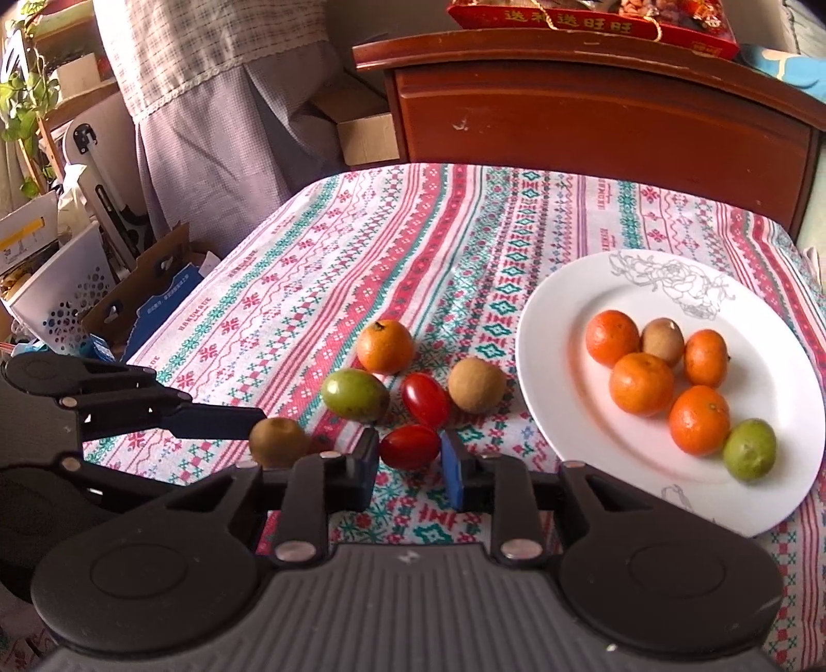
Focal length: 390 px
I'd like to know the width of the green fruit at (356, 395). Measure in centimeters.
roughly 2.6cm

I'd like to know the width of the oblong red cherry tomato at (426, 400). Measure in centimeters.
roughly 2.0cm

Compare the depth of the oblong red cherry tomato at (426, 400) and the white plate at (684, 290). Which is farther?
the white plate

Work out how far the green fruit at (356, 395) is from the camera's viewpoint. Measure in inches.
roughly 7.5in

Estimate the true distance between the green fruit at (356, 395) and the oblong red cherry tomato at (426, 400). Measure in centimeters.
roughly 3.5cm

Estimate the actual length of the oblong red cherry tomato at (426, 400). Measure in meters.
roughly 0.032m

